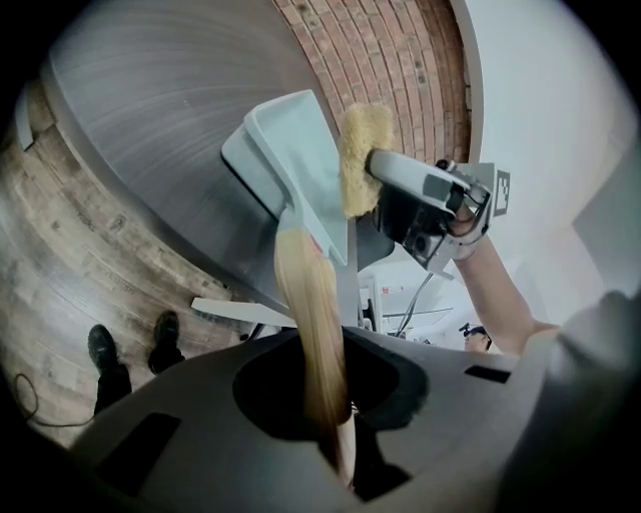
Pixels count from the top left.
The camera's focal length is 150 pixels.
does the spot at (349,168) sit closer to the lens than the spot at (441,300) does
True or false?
True

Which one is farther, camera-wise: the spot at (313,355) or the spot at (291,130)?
The spot at (291,130)

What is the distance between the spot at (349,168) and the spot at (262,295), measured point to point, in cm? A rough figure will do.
~11 centimetres

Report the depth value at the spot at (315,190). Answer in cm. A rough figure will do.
~20 centimetres

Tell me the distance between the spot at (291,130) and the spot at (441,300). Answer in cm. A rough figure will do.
~223 centimetres

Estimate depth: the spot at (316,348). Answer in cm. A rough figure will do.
~7 centimetres

